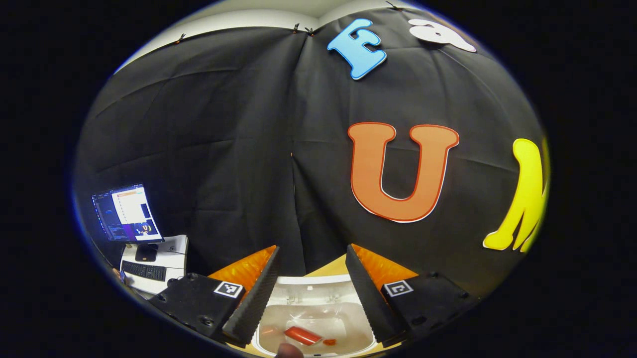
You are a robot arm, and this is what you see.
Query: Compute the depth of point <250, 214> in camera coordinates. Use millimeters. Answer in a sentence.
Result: In this image, the depth of point <250, 214> is roughly 672 millimeters.
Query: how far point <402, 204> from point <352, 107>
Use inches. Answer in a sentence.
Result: A string stretched from point <402, 204> to point <352, 107> would measure 14.3 inches.
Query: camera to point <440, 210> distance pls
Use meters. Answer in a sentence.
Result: Measured from the camera, point <440, 210> is 0.294 meters away.
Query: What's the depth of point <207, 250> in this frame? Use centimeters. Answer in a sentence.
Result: Point <207, 250> sits 66.1 centimeters from the camera.
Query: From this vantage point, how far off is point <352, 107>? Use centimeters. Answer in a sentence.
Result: The camera is separated from point <352, 107> by 45.0 centimeters.
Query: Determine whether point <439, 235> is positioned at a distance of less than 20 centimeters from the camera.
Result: no
